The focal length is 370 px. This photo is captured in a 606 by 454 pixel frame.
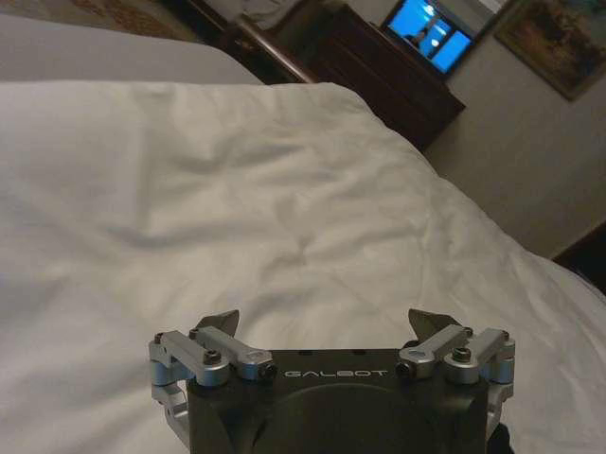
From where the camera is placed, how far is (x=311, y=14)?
2628 mm

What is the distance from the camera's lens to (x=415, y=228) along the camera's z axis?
2.399ft

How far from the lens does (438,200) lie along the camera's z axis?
105.0 centimetres

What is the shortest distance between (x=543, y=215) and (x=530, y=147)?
0.61 m

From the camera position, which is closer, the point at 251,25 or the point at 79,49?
the point at 79,49

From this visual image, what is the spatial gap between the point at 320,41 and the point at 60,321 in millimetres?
2955

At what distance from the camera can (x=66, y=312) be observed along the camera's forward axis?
228 mm

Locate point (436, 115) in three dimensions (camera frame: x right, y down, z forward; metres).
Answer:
(0.944, -0.856, 2.717)

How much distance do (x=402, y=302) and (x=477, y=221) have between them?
835 millimetres

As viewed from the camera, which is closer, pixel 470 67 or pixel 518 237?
pixel 470 67

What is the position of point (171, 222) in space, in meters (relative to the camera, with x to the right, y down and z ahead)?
(-0.122, -0.009, 0.339)

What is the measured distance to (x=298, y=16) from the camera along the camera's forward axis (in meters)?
2.56

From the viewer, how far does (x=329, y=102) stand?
3.637 feet

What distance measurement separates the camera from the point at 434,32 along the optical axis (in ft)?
9.55

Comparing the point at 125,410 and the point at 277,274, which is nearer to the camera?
the point at 125,410

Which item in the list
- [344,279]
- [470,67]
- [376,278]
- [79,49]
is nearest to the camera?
[344,279]

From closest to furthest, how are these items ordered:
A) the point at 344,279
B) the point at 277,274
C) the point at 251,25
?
the point at 277,274 → the point at 344,279 → the point at 251,25

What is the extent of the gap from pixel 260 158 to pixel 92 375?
38.2 centimetres

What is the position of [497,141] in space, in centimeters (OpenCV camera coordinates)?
(158.6, -76.3, 309.2)

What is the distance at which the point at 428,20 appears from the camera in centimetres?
289.1

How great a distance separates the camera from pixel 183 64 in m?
1.10

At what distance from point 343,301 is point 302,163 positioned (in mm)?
287

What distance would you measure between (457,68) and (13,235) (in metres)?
3.35
